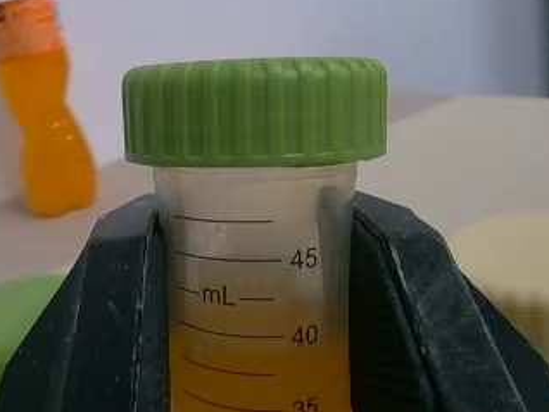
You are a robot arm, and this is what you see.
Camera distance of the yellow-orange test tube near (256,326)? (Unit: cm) Around 8.5 cm.
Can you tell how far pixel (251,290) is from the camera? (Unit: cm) It's 8.4 cm away.
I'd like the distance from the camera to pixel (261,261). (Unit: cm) Depth: 8.3 cm.
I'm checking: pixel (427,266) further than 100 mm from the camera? no
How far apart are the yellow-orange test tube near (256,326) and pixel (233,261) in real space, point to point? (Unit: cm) Best guess: 0.9 cm.
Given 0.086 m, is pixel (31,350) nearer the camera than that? yes
